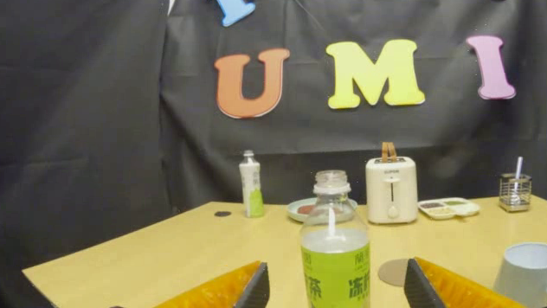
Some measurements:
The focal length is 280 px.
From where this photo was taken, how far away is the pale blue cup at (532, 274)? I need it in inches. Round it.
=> 6 in
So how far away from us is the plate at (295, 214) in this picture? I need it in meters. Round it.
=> 0.73 m
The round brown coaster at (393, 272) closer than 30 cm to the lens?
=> no
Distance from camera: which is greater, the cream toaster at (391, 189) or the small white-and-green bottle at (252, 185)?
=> the small white-and-green bottle
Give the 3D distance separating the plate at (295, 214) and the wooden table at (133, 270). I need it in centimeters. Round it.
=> 45 cm
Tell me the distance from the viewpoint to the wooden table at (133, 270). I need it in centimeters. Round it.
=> 42 cm
